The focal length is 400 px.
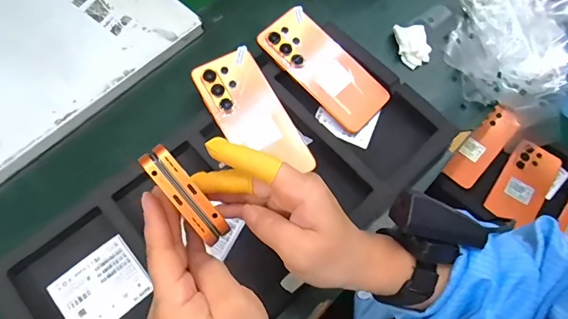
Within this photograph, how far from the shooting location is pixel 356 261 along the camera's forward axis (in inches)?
11.42

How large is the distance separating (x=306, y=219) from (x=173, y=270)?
0.10m

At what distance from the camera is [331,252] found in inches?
10.80

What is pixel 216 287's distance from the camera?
0.876 feet

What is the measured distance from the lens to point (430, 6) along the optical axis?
1.955 feet

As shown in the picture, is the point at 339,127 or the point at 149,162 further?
the point at 339,127

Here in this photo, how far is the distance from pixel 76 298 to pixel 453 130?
454mm

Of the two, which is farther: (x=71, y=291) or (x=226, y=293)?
(x=71, y=291)

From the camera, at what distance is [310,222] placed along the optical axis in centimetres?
28.0

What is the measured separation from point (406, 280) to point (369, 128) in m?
0.22

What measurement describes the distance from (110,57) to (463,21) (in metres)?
0.49

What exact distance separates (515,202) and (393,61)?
0.35m

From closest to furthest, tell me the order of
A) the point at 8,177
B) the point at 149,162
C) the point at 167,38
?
the point at 149,162, the point at 8,177, the point at 167,38

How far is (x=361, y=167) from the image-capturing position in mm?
446

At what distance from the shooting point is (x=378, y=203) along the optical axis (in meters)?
0.43

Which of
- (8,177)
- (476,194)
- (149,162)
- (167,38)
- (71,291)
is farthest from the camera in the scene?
(476,194)

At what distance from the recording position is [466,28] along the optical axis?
1.883 ft

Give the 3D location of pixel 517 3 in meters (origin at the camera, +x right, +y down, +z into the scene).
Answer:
(0.314, -0.210, 0.539)

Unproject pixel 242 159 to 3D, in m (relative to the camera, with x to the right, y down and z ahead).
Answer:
(-0.031, 0.000, 0.288)

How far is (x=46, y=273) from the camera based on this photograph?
391 millimetres

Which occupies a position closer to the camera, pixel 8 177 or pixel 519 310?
pixel 519 310

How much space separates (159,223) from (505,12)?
537 mm

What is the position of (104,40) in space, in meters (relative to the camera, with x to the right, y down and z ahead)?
(-0.234, -0.155, 0.506)
